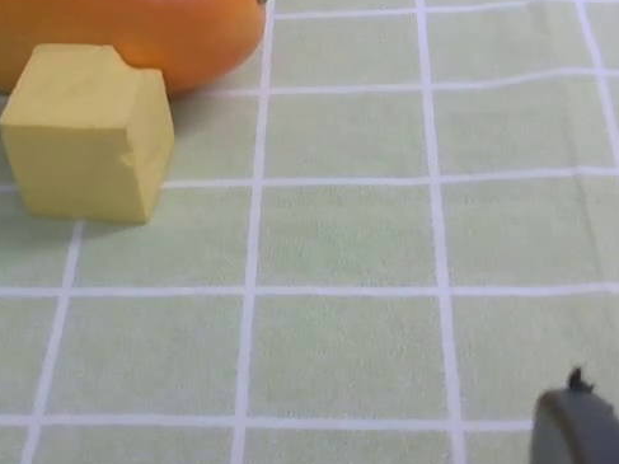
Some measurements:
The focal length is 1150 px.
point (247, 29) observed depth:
336 mm.
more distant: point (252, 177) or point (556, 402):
Point (252, 177).
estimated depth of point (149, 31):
319 mm.
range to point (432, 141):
341 mm.
